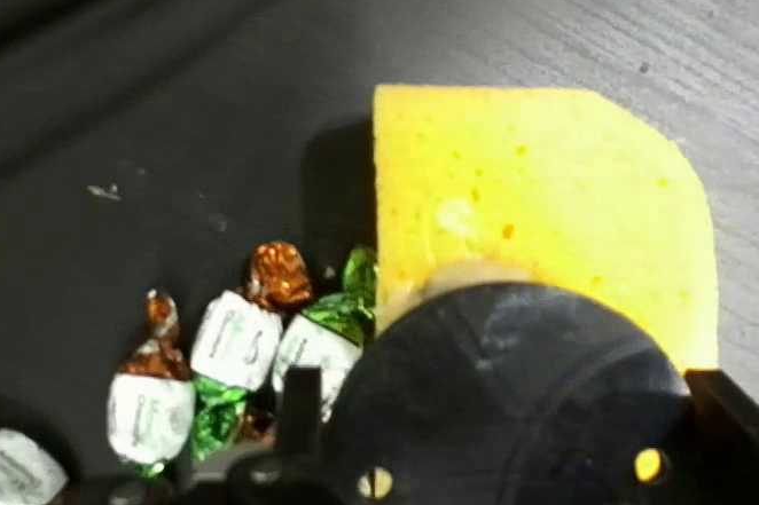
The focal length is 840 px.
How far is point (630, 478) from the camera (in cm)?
14.3
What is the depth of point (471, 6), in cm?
22.4
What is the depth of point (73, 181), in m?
0.215
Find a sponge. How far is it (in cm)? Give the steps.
Position in the image: (538, 186)
Endpoints: (378, 222), (712, 232)
Size in pixels = sqrt((712 - 378)^2 + (232 - 222)^2) = 334 px
Physical size: about 6.7 cm
Depth = focal length * physical size / size in pixels = 840 * 6.7 / 334 = 16.9 cm
